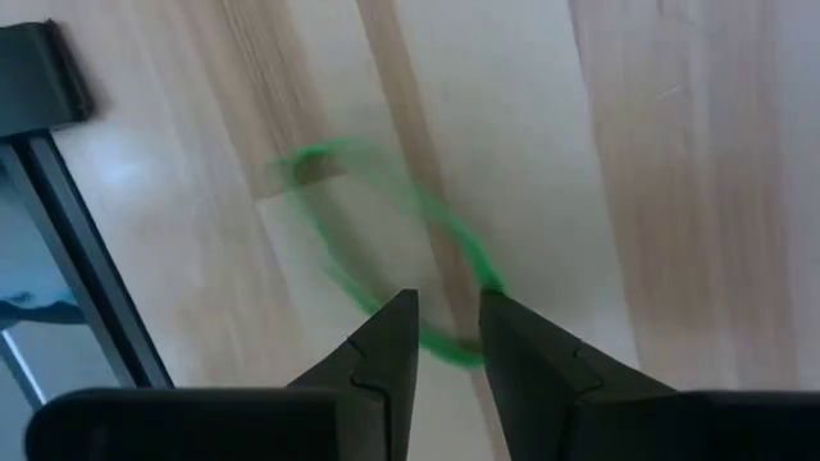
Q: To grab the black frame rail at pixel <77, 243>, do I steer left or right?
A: From what I can see, left.
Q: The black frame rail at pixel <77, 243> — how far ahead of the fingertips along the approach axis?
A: Approx. 1.0 in.
